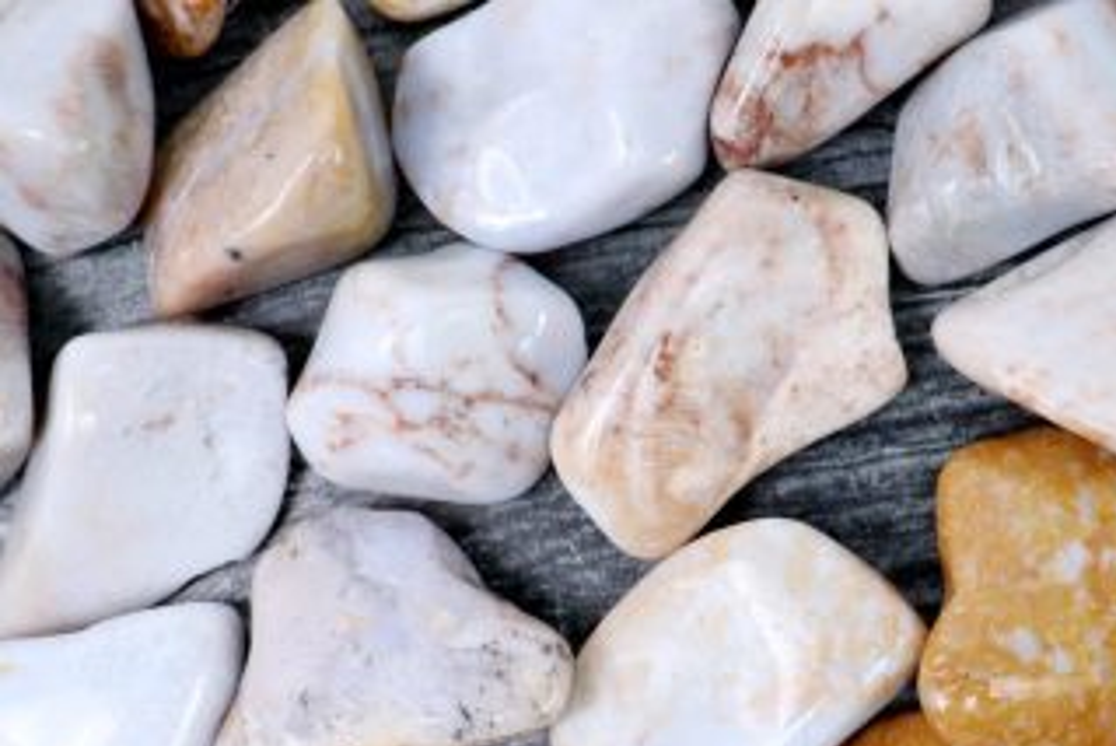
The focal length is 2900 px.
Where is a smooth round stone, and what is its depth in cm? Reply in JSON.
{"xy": [1065, 611], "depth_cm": 20.9}
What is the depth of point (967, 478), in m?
0.21
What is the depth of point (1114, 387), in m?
0.21
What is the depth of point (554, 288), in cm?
21.9
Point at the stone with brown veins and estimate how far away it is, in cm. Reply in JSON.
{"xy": [729, 358], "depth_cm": 21.1}
